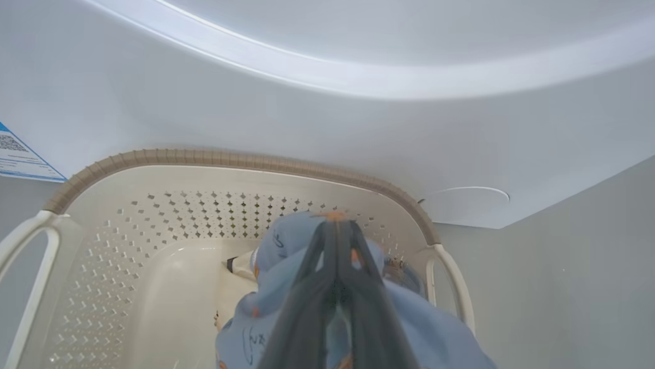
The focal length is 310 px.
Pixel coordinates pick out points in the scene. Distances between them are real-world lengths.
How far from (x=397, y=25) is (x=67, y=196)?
238 millimetres

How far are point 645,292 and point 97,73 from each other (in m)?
0.724

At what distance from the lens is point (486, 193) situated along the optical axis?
33.0cm

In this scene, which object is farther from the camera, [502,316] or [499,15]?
[502,316]

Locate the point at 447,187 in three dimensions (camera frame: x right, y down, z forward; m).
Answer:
(0.125, 0.004, 0.318)

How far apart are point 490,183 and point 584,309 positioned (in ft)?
0.924

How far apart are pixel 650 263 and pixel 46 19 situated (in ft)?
2.563

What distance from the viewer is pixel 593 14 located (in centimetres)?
14.7

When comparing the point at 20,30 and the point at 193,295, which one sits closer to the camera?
the point at 20,30

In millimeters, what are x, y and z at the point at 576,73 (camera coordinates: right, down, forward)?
(146, -65, 169)

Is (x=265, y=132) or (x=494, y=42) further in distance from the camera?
(x=265, y=132)

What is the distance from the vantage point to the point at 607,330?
0.405 meters

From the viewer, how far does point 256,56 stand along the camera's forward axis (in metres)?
0.177

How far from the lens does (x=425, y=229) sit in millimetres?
247

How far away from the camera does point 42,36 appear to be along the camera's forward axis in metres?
0.153

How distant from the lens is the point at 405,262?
10.34 inches

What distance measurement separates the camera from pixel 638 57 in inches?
6.08

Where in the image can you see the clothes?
(435, 345)
